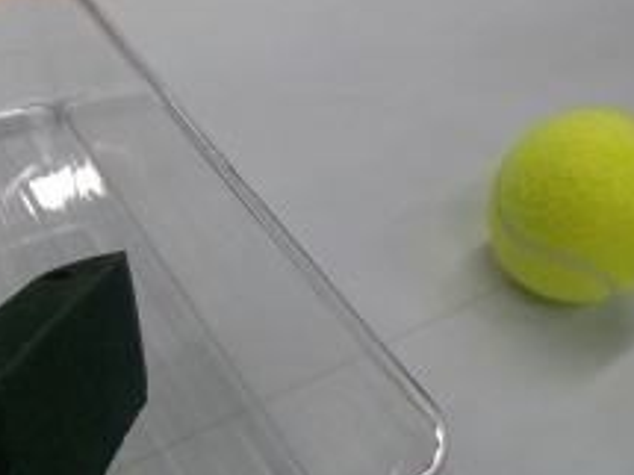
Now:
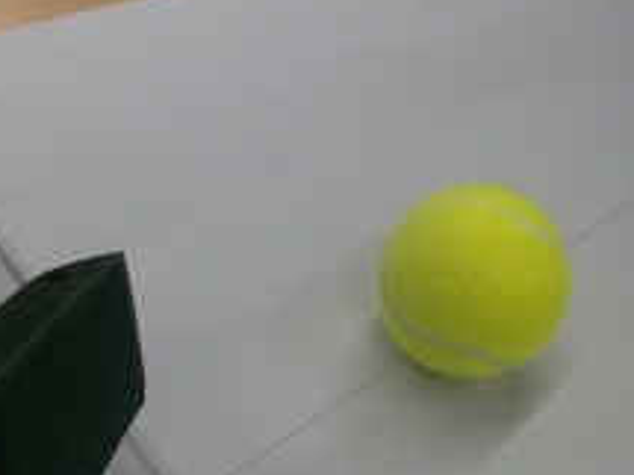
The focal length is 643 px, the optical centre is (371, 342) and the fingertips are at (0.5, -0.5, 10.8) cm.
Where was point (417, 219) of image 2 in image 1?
[537, 135]
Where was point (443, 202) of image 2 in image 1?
[566, 119]
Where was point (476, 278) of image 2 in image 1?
[596, 188]
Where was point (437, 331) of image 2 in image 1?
[551, 242]
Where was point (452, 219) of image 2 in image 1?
[575, 132]
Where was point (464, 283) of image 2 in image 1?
[584, 192]
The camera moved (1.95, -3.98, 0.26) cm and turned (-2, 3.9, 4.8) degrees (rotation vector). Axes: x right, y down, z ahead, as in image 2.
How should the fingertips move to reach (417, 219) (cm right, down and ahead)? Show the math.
Same point in image 1: (537, 135)
Lens distortion: small
Corrected for the turn = (537, 135) rotated by (2, -3.9, -4.8) degrees = (474, 102)
Parallax in y = 102 − 219 = -117 px
Pixels from centre = 102 − 342 = -240 px
Depth = (focal length × move down − pixels from centre × move ahead) ÷ parallax = (643 × (-3.98) − (-240) × 0.26) ÷ (-117) = (-2559.14 − (-62.4)) ÷ (-117) = -2496.74 ÷ (-117) = 21.3 cm
Right of the camera = (x − centre x) × depth ÷ focal length = (417 − 371) × 21.3 ÷ 643 = 1.5 cm
Down from the camera = (y − centre y) × depth ÷ focal length = (219 − 342) × 21.3 ÷ 643 = -4.1 cm
Offset = (right, down, depth) − fingertips = (1.5, -4.1, 21.3) − (0.5, -0.5, 10.8) = (1.0, -3.6, 10.5) cm
Is that point where the fingertips would close? no
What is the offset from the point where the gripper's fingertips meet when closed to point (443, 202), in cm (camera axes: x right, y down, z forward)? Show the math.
Same point in image 1: (566, 119)
Lens distortion: small
Corrected for the turn = (566, 119) rotated by (2, -3.9, -4.8) degrees = (501, 84)
Parallax in y = 84 − 202 = -118 px
Pixels from centre = 84 − 342 = -258 px
Depth = (focal length × move down − pixels from centre × move ahead) ÷ parallax = (643 × (-3.98) − (-258) × 0.26) ÷ (-118) = (-2559.14 − (-67.08)) ÷ (-118) = -2492.06 ÷ (-118) = 21.1 cm
Right of the camera = (x − centre x) × depth ÷ focal length = (443 − 371) × 21.1 ÷ 643 = 2.4 cm
Down from the camera = (y − centre y) × depth ÷ focal length = (202 − 342) × 21.1 ÷ 643 = -4.6 cm
Offset = (right, down, depth) − fingertips = (2.4, -4.6, 21.1) − (0.5, -0.5, 10.8) = (1.9, -4.1, 10.3) cm
Is that point where the fingertips would close? no
